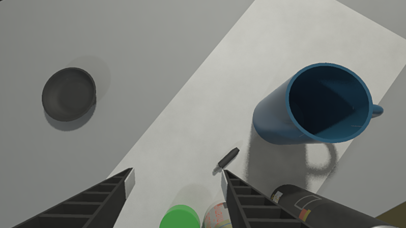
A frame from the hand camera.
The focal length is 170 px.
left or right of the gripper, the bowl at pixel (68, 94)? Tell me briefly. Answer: Left, I think.
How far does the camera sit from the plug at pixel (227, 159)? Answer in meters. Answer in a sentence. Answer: The camera is 0.238m from the plug at pixel (227, 159).
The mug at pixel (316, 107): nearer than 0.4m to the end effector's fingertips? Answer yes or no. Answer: yes
